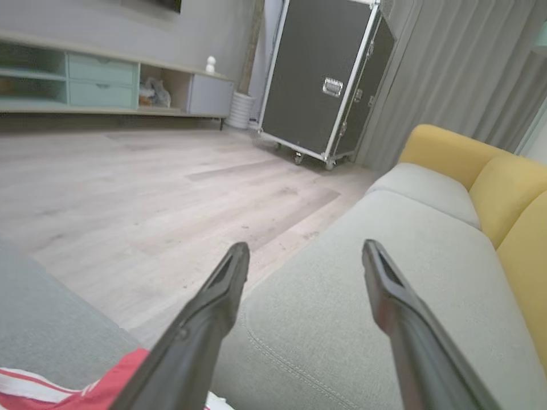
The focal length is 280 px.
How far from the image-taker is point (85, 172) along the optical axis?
145.0cm

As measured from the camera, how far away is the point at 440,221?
3.320ft

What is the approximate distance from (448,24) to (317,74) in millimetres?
1580

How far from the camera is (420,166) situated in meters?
2.165

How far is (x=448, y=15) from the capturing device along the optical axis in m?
2.641

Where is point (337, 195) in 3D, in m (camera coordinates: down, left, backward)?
(-0.071, -0.478, -2.085)

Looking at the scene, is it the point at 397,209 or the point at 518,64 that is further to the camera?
the point at 518,64

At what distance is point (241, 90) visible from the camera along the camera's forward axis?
3190mm

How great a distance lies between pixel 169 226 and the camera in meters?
1.199

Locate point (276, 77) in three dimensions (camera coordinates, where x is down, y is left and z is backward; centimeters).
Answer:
(-107.6, -3.2, -246.0)

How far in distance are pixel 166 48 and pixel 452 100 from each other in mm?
2722

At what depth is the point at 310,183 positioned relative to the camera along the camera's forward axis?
2205 mm

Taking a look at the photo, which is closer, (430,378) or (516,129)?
(430,378)

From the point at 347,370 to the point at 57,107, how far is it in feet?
6.611

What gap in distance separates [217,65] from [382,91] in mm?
1765

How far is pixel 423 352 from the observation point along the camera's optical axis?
0.060m

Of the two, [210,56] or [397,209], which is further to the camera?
[210,56]

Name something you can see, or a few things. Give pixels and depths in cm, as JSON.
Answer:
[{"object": "garment", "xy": [22, 386], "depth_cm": 24.1}, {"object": "black wheeled case", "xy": [325, 74], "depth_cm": 224.6}, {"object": "grey sofa seat", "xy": [447, 285], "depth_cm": 60.1}, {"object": "low cabinet", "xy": [79, 85], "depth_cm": 177.0}]
